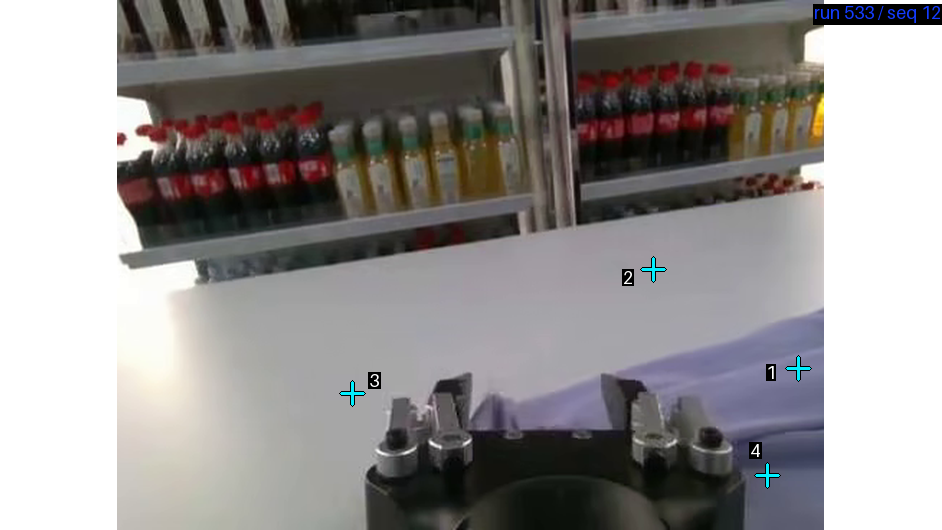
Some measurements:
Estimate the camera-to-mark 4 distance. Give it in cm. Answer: 21.1 cm.
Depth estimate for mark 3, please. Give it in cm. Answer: 32.4 cm.
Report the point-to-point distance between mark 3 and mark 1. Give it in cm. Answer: 28.1 cm.
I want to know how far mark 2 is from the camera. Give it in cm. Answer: 44.3 cm.
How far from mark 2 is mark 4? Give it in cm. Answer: 25.3 cm.
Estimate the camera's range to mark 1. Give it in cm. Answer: 26.4 cm.
